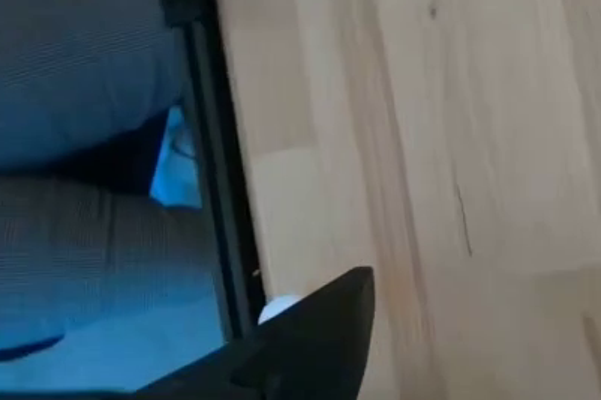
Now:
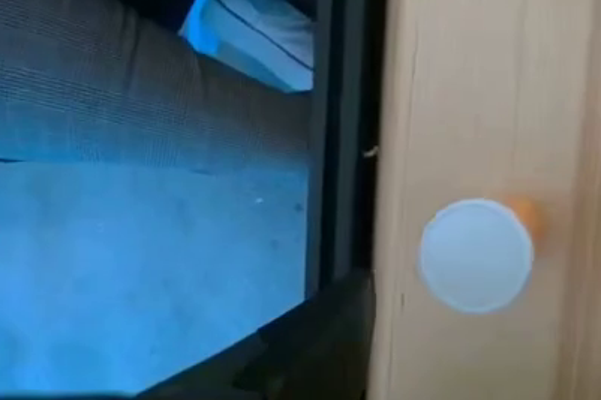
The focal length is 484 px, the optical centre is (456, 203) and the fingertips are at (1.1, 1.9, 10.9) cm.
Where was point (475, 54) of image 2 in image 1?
[300, 198]
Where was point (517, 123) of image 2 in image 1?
[333, 236]
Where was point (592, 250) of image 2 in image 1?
[397, 295]
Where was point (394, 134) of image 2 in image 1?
[266, 256]
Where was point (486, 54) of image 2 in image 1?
[306, 197]
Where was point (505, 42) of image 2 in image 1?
[315, 188]
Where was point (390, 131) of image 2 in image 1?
[263, 255]
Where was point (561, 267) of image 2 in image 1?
[384, 310]
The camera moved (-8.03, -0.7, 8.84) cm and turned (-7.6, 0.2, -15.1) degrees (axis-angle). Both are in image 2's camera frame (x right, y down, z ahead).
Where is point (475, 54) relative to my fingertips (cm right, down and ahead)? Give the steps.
Match in image 1: (300, 198)
Lens distortion: small
Corrected for the turn = (300, 198) rotated by (7.6, -0.2, 15.1) degrees = (311, 92)
Shift in x = 311 − 475 = -164 px
Pixels from centre = 311 − 456 = -145 px
Depth = (focal length × move right − pixels from centre × move ahead) ÷ shift = (484 × (-8.03) − (-145) × 8.84) ÷ (-164) = (-3886.52 − (-1281.8)) ÷ (-164) = -2604.72 ÷ (-164) = 15.9 cm
Right of the camera = (x − centre x) × depth ÷ focal length = (475 − 456) × 15.9 ÷ 484 = 0.6 cm
Down from the camera = (y − centre y) × depth ÷ focal length = (54 − 203) × 15.9 ÷ 484 = -4.9 cm
Offset = (right, down, depth) − fingertips = (0.6, -4.9, 15.9) − (1.1, 1.9, 10.9) = (-0.5, -6.8, 5.0) cm
Is that point where the fingertips would close? no
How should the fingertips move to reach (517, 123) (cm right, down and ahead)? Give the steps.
Match in image 1: (333, 236)
Lens distortion: small
Corrected for the turn = (333, 236) rotated by (7.6, -0.2, 15.1) degrees = (335, 139)
Shift in x = 335 − 517 = -182 px
Pixels from centre = 335 − 456 = -121 px
Depth = (focal length × move right − pixels from centre × move ahead) ÷ shift = (484 × (-8.03) − (-121) × 8.84) ÷ (-182) = (-3886.52 − (-1069.64)) ÷ (-182) = -2816.88 ÷ (-182) = 15.5 cm
Right of the camera = (x − centre x) × depth ÷ focal length = (517 − 456) × 15.5 ÷ 484 = 2.0 cm
Down from the camera = (y − centre y) × depth ÷ focal length = (123 − 203) × 15.5 ÷ 484 = -2.6 cm
Offset = (right, down, depth) − fingertips = (2.0, -2.6, 15.5) − (1.1, 1.9, 10.9) = (0.9, -4.5, 4.6) cm
Is that point where the fingertips would close? no
